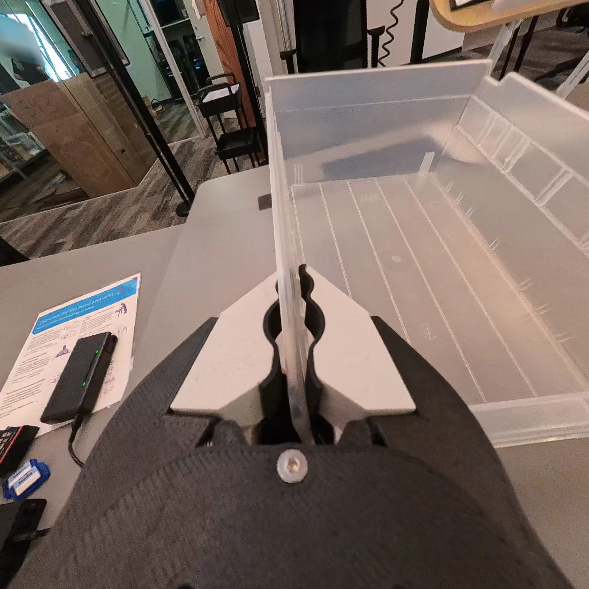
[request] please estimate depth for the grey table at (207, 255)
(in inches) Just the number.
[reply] 14.9
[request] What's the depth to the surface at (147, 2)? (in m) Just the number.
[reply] 2.589
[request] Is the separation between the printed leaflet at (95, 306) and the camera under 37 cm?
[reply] No.
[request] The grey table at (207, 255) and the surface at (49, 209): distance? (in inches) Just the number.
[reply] 149.5
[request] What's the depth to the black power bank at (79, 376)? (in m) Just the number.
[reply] 0.357
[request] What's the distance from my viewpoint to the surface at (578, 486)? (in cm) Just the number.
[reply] 14.8
